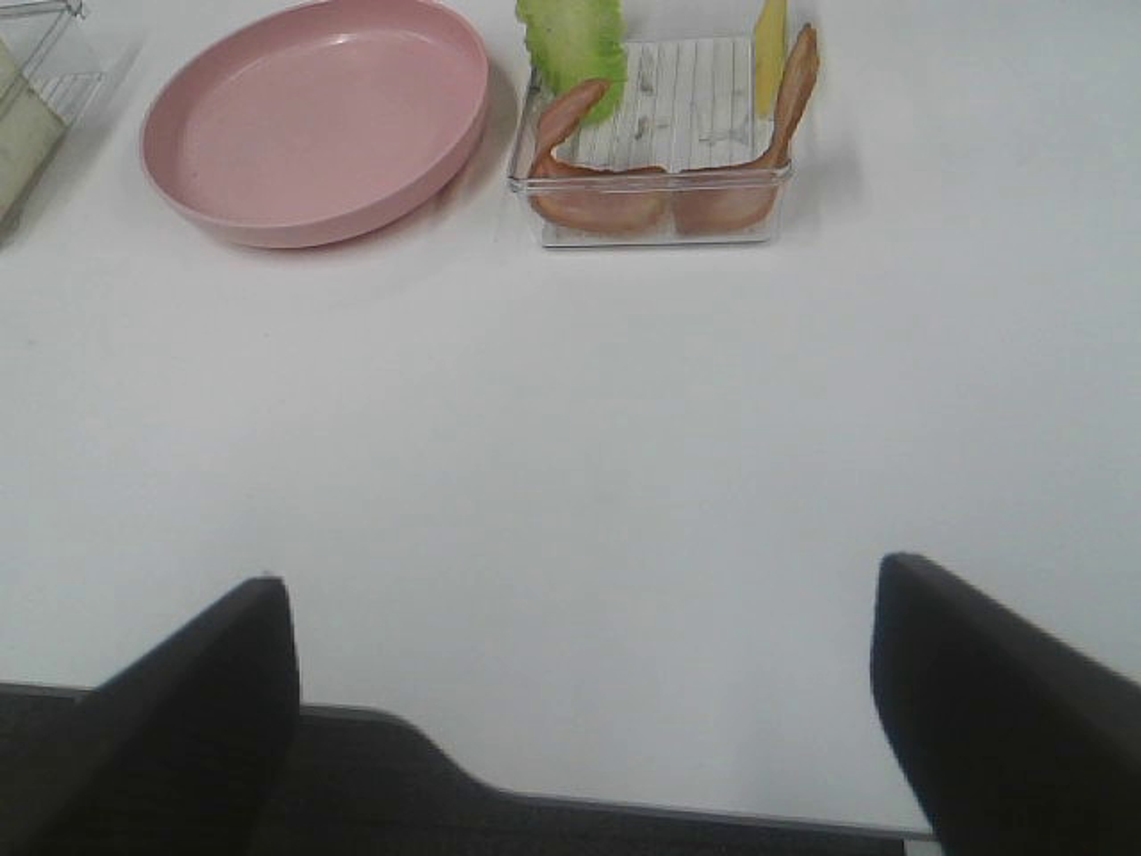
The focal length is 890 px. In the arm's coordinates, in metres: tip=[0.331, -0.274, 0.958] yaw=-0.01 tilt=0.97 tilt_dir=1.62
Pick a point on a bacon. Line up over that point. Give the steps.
Bacon: pixel (612, 193)
Where the gripper would land: below the picture
Offset right in the picture ≈ 0.010 m
Offset up in the picture ≈ 0.270 m
Picture right, in the arm's axes = (cos(yaw), sin(yaw)) = (cos(-0.01), sin(-0.01)) = (1.000, -0.010)
Picture up, in the arm's axes = (-sin(yaw), cos(yaw)) = (0.010, 1.000)
Move = offset right × picture right + offset up × picture up = 0.010 × (1.000, -0.010) + 0.270 × (0.010, 1.000) = (0.013, 0.270) m
Goal = tip + move = (0.331, -0.274) + (0.013, 0.270) = (0.344, -0.004) m
Length of the move = √(0.013² + 0.270²) = 0.270 m
Lined up before moving (within 0.02 m)? 0.270 ≥ 0.02, so no
